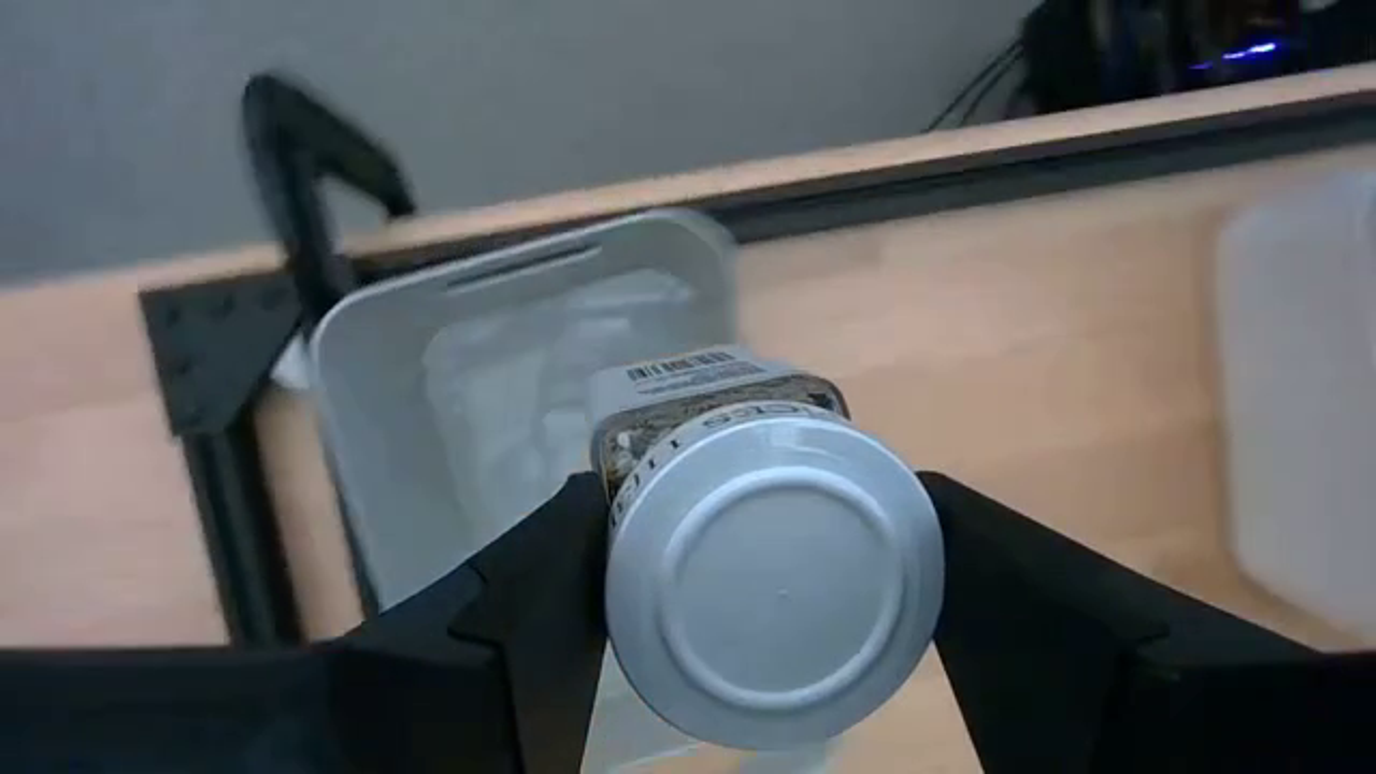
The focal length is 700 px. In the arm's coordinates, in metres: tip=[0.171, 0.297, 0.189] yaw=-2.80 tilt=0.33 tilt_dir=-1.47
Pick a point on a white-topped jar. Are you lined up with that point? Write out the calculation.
White-topped jar: pixel (768, 570)
Spot straight below the gripper: (757, 515)
Gap right in the image ~ -0.003 m
Gap up in the image ~ -0.001 m
Image right, in the arm's axes = (cos(yaw), sin(yaw)) = (cos(-2.80), sin(-2.80)) = (-0.942, -0.335)
Image up, in the arm's axes = (-sin(yaw), cos(yaw)) = (0.335, -0.942)
Move = gap right * image right + gap up * image up = -0.003 * (-0.942, -0.335) + (-0.001) * (0.335, -0.942) = (0.002, 0.002) m
New position = tip + move = (0.171, 0.297) + (0.002, 0.002) = (0.173, 0.299) m
Length of the move = sqrt(0.002**2 + 0.002**2) = 0.003 m
Lined up (within 0.02 m)? 0.003 < 0.02, so yes
